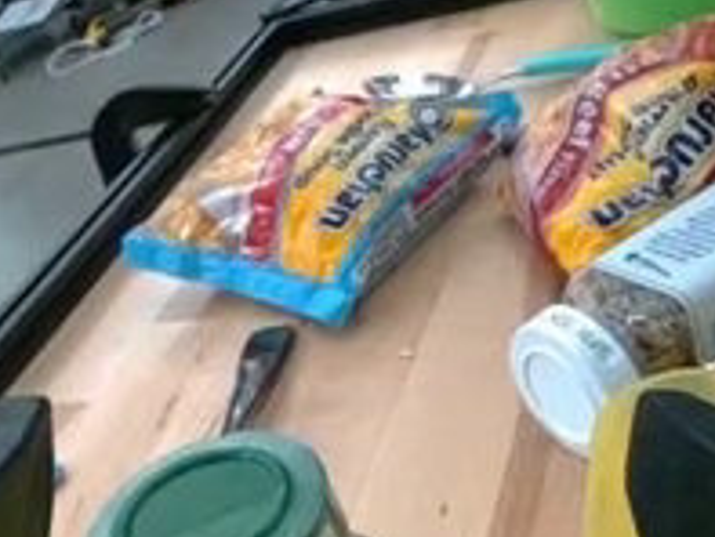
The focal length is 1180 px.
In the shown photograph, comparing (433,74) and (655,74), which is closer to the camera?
(655,74)

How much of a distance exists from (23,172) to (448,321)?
10.939 feet

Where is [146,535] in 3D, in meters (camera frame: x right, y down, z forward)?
(-0.038, 0.048, 0.211)

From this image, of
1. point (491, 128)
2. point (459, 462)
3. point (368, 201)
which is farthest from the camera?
point (491, 128)

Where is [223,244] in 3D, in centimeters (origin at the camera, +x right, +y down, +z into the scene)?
(-5.7, -1.0, 48.9)

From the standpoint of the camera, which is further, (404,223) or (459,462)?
(404,223)

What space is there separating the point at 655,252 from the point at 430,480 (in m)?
0.096

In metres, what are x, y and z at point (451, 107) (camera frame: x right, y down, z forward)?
(0.040, -0.072, 0.525)

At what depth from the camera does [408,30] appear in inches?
29.70

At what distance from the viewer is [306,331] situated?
46.6 cm

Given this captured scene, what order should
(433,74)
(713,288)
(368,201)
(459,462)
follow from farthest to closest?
(433,74) → (368,201) → (459,462) → (713,288)

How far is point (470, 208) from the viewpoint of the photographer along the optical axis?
51.6 cm

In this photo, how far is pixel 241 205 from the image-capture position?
0.491 meters

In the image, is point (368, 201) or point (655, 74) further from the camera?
point (368, 201)

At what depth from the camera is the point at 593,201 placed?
0.404m

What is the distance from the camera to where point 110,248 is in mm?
584

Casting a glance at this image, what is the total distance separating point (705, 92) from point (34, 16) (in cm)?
474.7

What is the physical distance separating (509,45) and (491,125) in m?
0.171

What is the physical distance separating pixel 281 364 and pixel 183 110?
28.5cm

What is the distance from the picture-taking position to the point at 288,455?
0.713ft

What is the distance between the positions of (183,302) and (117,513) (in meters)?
0.303

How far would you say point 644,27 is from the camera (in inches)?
24.03

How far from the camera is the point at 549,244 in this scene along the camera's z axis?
0.414m
